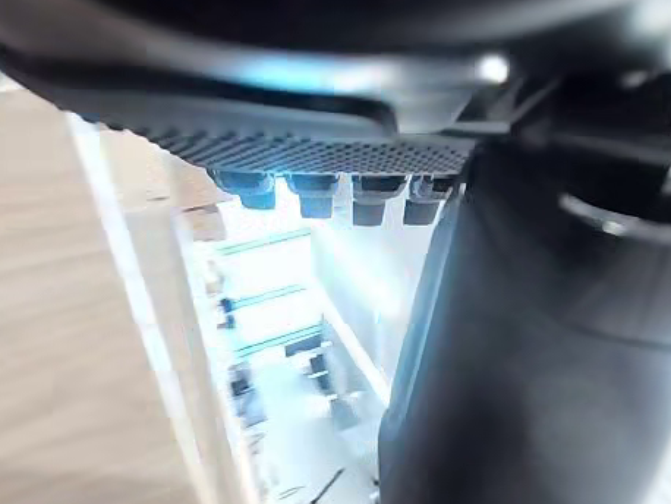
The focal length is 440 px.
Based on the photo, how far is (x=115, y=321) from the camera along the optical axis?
20.0 centimetres

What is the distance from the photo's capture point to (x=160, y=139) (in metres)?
0.072

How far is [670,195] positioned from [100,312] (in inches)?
8.22

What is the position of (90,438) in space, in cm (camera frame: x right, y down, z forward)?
(-11.7, 9.0, 20.9)

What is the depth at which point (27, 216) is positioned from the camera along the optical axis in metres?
0.178

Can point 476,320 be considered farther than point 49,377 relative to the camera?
No

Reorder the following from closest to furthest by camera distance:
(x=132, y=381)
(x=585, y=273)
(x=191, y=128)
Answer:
(x=585, y=273) → (x=191, y=128) → (x=132, y=381)

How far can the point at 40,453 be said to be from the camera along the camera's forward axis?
20.2 centimetres

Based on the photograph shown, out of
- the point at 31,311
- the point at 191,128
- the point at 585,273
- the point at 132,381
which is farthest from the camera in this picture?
the point at 132,381

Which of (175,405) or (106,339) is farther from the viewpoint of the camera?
(175,405)

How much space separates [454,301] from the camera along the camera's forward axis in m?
0.057

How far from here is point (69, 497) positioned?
0.212 metres

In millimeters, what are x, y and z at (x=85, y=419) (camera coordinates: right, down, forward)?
(-117, 79, 206)

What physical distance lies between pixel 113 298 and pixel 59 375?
1.67 inches

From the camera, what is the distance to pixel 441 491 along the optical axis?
0.201 ft

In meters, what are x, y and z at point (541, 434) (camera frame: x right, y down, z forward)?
(0.025, 0.022, 0.051)

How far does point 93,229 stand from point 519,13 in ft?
0.619

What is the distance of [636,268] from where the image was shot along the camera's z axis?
4.2 cm

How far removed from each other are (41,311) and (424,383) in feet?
0.611

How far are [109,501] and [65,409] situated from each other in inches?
2.29

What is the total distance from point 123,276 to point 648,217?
199 mm

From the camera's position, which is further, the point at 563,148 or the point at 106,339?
the point at 106,339

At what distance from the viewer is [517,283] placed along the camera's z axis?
1.95 inches
